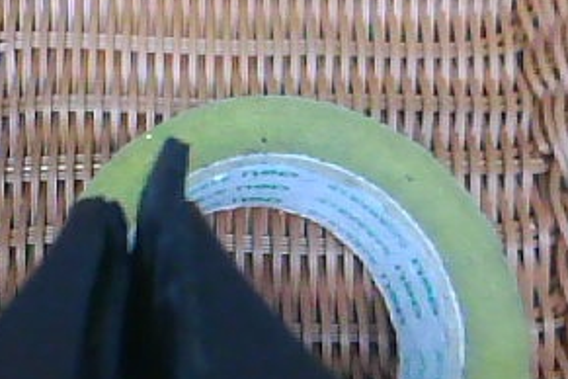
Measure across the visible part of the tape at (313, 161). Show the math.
Real size ~ 9.7 cm
Edges: (179, 115), (530, 376)
Apparent size = sqrt((530 - 179)**2 + (376 - 115)**2) = 437 px
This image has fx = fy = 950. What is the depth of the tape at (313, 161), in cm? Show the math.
Distance = focal length * real size / apparent size = 950 * 9.7 / 437 = 21.1 cm
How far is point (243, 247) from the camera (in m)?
0.278
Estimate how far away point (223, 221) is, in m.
0.282
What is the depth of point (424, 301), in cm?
22.4
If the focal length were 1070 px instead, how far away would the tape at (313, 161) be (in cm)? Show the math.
Distance = focal length * real size / apparent size = 1070 * 9.7 / 437 = 23.8 cm
